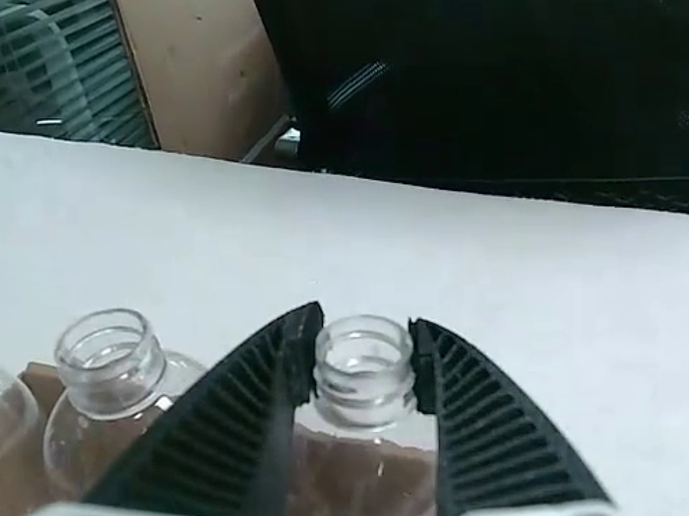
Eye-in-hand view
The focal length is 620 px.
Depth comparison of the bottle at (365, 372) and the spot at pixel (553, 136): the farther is the spot at pixel (553, 136).
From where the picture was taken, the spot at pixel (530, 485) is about 8.7 cm away.
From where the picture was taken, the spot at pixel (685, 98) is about 48.8 cm away.
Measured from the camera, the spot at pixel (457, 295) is 33.5 cm away.
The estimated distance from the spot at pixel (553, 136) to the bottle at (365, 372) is 47.6 cm.
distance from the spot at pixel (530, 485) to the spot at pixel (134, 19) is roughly 142.0 cm
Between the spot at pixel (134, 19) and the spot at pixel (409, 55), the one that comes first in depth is the spot at pixel (409, 55).
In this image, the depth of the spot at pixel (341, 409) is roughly 13.2 cm.
